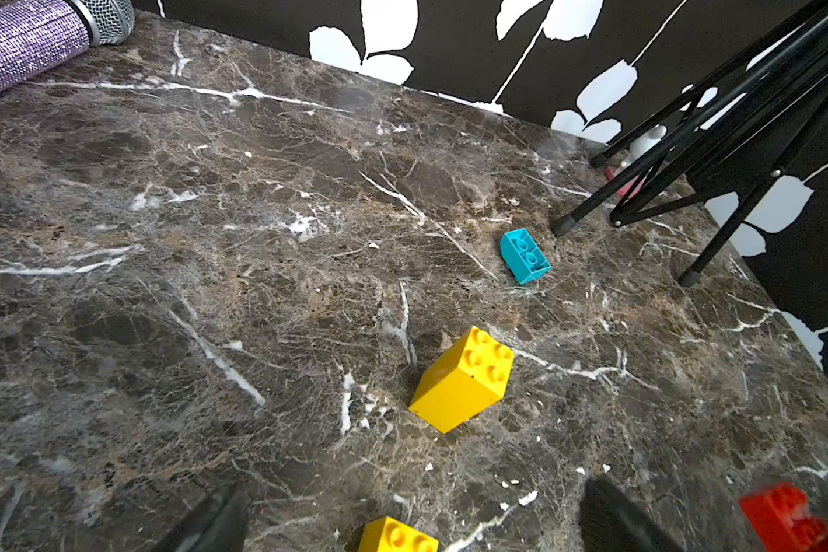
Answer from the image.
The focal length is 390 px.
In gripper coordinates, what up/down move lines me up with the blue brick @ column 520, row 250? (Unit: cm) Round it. Down by 7 centimetres
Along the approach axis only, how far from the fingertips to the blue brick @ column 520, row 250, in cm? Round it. 30 centimetres
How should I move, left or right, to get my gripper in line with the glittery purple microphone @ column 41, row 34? Left
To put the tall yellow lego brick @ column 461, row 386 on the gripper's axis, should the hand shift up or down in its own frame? Down
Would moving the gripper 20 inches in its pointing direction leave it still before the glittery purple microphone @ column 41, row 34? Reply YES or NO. NO
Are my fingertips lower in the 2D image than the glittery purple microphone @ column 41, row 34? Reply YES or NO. YES
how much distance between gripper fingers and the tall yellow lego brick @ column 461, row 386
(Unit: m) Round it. 0.15 metres
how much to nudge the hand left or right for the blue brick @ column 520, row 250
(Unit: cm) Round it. Right by 11 centimetres
